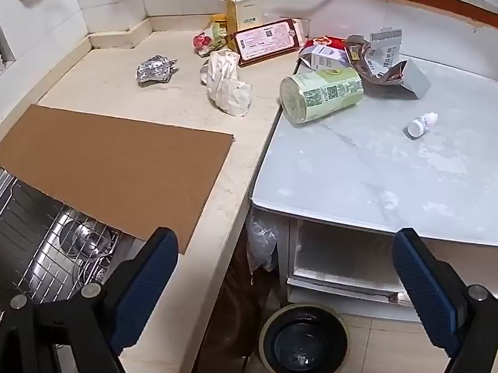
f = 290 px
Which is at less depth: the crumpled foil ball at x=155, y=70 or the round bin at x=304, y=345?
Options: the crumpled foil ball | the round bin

the crumpled foil ball

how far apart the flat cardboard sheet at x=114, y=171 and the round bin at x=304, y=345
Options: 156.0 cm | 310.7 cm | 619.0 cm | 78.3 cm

78.3 cm

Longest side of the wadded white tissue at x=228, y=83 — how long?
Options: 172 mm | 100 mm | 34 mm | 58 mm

100 mm

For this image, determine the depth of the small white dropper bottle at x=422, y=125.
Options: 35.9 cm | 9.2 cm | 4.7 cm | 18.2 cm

35.9 cm

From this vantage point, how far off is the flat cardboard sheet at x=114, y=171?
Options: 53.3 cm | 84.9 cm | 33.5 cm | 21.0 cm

33.5 cm

